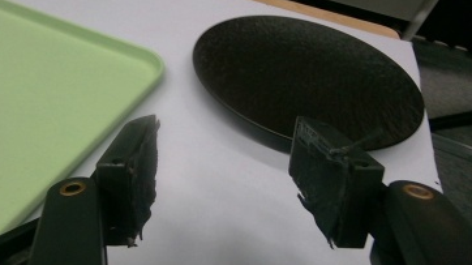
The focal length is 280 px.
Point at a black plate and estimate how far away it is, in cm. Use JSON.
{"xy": [282, 68], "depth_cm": 28.5}
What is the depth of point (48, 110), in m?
0.225
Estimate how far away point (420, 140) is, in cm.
23.9
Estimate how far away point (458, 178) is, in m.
1.072
